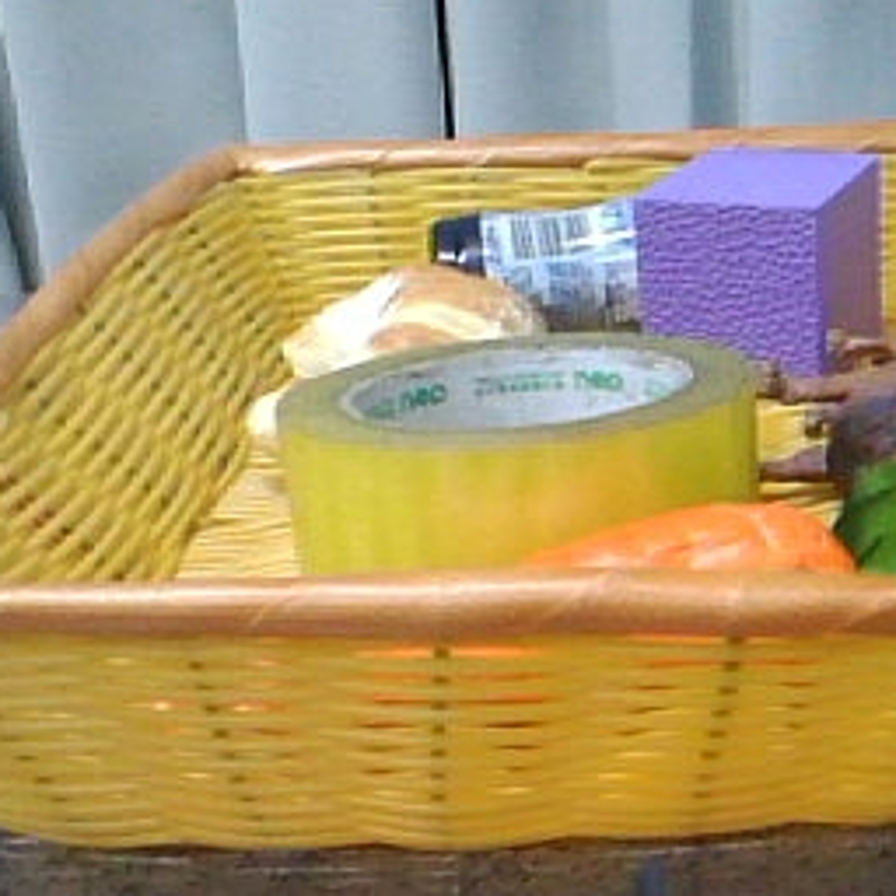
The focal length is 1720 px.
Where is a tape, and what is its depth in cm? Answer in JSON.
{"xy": [512, 442], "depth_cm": 34.7}
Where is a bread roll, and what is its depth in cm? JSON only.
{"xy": [407, 316], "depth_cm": 48.1}
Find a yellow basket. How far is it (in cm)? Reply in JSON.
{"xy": [526, 712], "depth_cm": 27.9}
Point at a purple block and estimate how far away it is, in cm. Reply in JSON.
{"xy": [761, 253], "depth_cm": 51.2}
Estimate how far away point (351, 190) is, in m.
0.59
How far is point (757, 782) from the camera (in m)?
0.30
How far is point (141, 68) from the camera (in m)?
0.74
